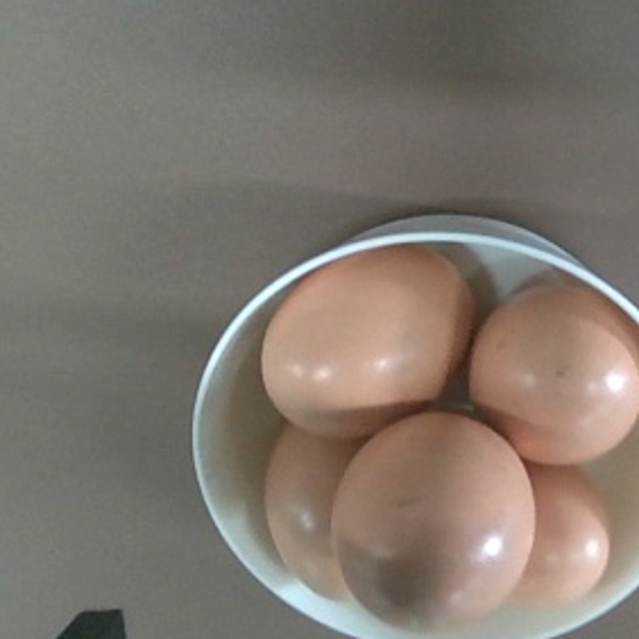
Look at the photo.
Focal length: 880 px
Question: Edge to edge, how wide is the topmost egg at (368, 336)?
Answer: roughly 5.1 cm

